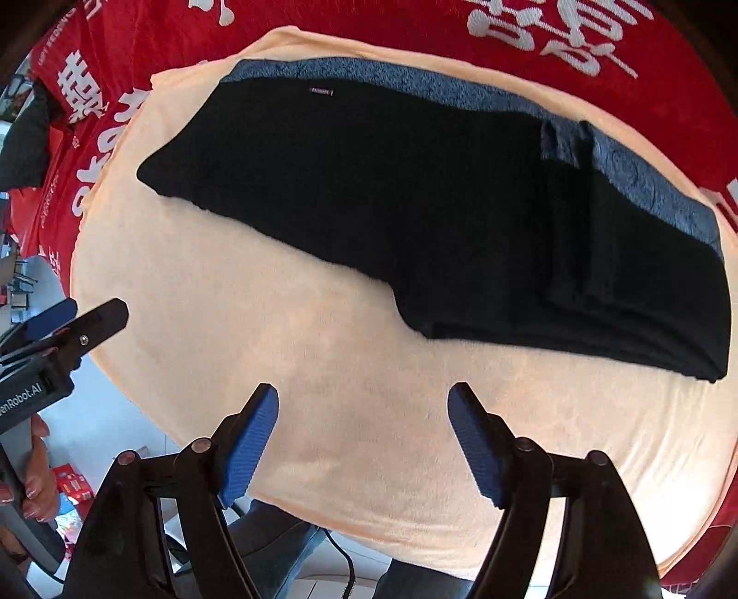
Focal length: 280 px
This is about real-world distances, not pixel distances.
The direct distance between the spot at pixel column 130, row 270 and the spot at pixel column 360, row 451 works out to 297 mm.
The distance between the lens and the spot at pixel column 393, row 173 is 176 mm.
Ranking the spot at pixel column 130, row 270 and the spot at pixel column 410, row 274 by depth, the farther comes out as the spot at pixel column 130, row 270.
